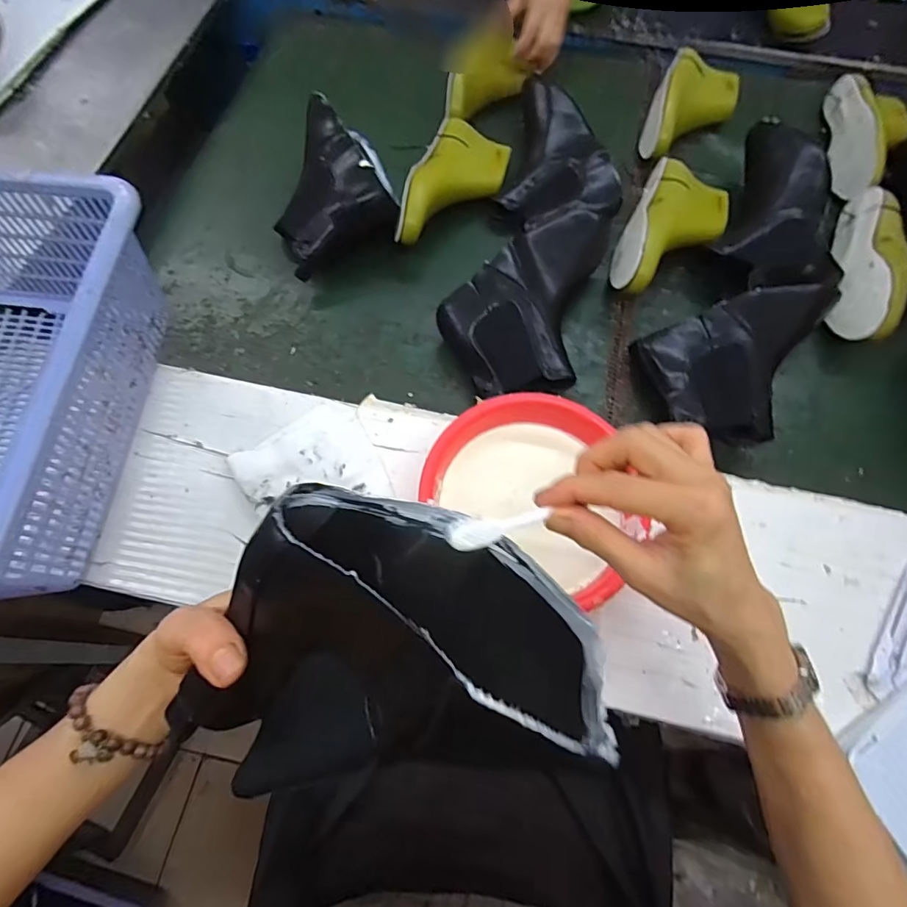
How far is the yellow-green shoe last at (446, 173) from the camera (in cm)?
66.2
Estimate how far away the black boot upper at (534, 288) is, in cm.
58.3
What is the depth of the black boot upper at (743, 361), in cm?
54.8
